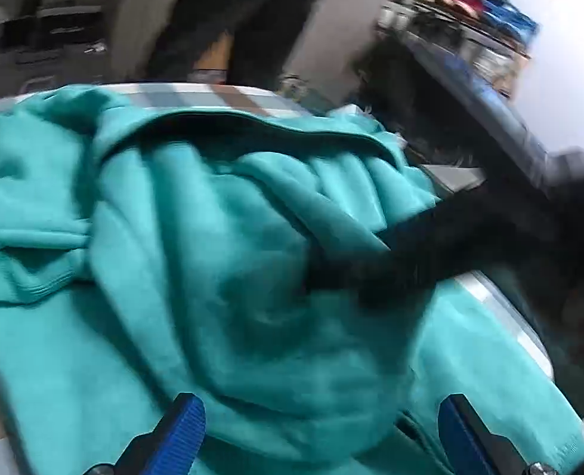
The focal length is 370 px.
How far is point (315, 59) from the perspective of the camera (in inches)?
78.20

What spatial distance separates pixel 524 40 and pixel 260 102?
1104 millimetres

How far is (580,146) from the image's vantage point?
3.514ft

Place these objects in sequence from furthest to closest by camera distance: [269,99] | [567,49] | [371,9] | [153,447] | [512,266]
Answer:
[371,9], [567,49], [269,99], [512,266], [153,447]

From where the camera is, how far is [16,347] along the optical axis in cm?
15.5

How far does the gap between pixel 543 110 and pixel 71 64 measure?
1.668m

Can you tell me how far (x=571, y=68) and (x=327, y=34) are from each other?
1314mm

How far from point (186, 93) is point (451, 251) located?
0.506 metres

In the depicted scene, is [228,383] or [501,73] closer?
[228,383]

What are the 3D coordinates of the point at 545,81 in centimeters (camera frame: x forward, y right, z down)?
(111.7, 97.0, -68.1)

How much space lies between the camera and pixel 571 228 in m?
0.107

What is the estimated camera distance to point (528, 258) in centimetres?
12.3

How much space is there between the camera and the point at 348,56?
1.818 m

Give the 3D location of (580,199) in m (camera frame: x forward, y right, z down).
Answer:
(0.103, 0.103, -0.019)

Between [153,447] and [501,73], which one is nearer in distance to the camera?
[153,447]

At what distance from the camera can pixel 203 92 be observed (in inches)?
21.60

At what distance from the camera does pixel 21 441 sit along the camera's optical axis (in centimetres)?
12.1
